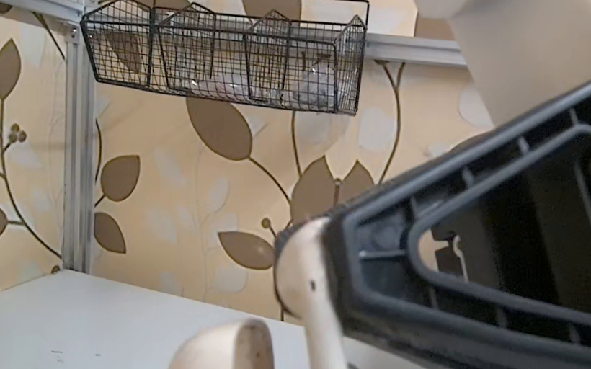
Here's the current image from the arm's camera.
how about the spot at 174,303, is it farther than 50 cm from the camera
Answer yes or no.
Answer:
yes
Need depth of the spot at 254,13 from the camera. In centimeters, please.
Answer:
about 78.3 cm
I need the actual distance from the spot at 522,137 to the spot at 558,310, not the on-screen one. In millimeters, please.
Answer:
about 34 mm
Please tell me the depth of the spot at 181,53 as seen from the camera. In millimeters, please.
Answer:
about 772 mm
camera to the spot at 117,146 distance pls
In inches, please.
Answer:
about 35.5 in
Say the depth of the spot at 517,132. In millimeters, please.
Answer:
about 94 mm
